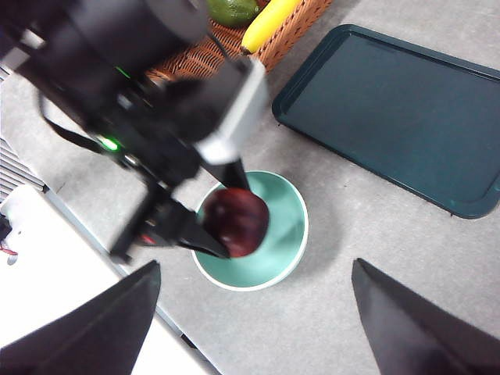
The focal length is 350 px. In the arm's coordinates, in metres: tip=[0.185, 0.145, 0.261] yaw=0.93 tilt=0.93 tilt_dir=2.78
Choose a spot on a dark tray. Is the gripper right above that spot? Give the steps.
Dark tray: at (406, 109)
Where the gripper would land: (345, 340)
Gap right in the image ≈ 0.094 m
Gap up in the image ≈ 0.231 m
Image right, in the arm's axes = (cos(yaw), sin(yaw)) = (cos(0.93), sin(0.93)) = (0.598, 0.802)
Image up, in the arm's axes = (-sin(yaw), cos(yaw)) = (-0.802, 0.598)
Move = gap right · image right + gap up · image up = 0.094 · (0.598, 0.802) + 0.231 · (-0.802, 0.598) = (-0.129, 0.214) m
New position = tip + move = (0.185, 0.145) + (-0.129, 0.214) = (0.056, 0.359) m
Distance to move = √((-0.129)² + 0.214²) = 0.250 m
Lined up (within 0.02 m)? 0.250 ≥ 0.02, so no
